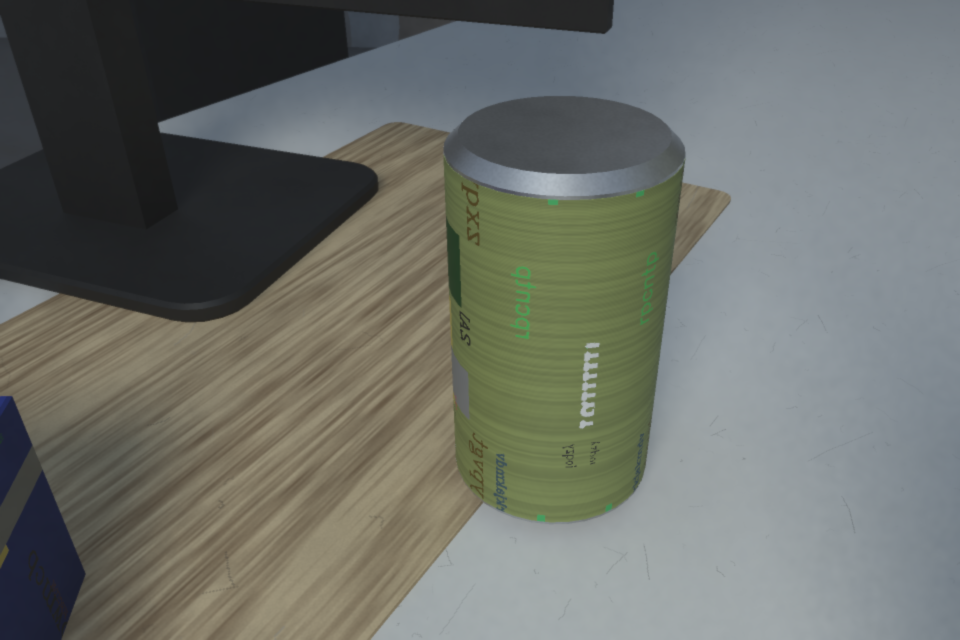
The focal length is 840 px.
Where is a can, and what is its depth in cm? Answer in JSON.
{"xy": [558, 299], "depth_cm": 21.9}
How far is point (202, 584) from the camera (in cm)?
25.3
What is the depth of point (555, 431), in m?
0.244
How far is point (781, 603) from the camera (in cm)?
24.7
